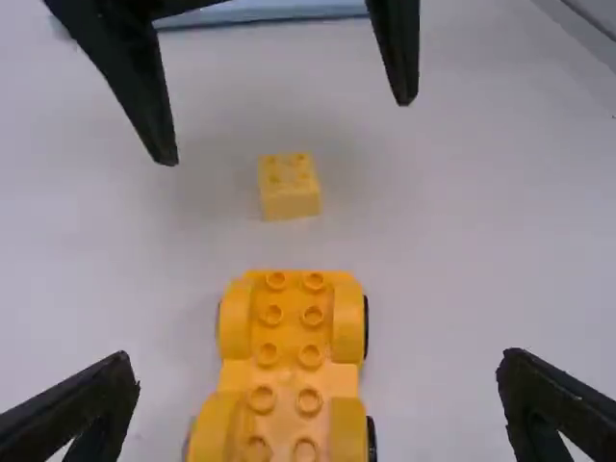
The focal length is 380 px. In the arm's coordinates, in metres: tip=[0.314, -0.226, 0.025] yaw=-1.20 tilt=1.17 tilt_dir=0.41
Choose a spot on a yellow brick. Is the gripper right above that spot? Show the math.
Yellow brick: at (290, 188)
Going straight down, the gripper lands at: (329, 413)
Offset right in the picture ≈ -0.018 m
Offset up in the picture ≈ 0.116 m
Picture right, in the arm's axes = (cos(yaw), sin(yaw)) = (cos(-1.20), sin(-1.20)) = (0.362, -0.932)
Picture up, in the arm's axes = (-sin(yaw), cos(yaw)) = (0.932, 0.362)
Move = offset right × picture right + offset up × picture up = -0.018 × (0.362, -0.932) + 0.116 × (0.932, 0.362) = (0.102, 0.059) m
Goal = tip + move = (0.314, -0.226) + (0.102, 0.059) = (0.416, -0.167) m
Length of the move = √(0.102² + 0.059²) = 0.118 m
Lined up (within 0.02 m)? 0.118 ≥ 0.02, so no
